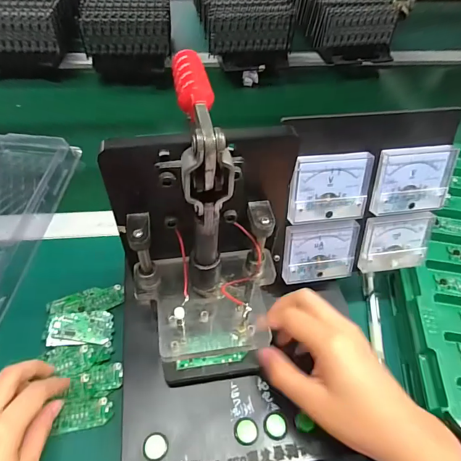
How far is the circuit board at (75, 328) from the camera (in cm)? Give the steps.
Edge pixels: (47, 330), (113, 327)
Physical span ≈ 6.8 cm
Span in the image = √((113 − 47)² + (330 − 327)²) = 66 px
Focal length ≈ 350 px
Depth = focal length × physical span ÷ span in the image = 350 × 6.8 ÷ 66 = 36.1 cm
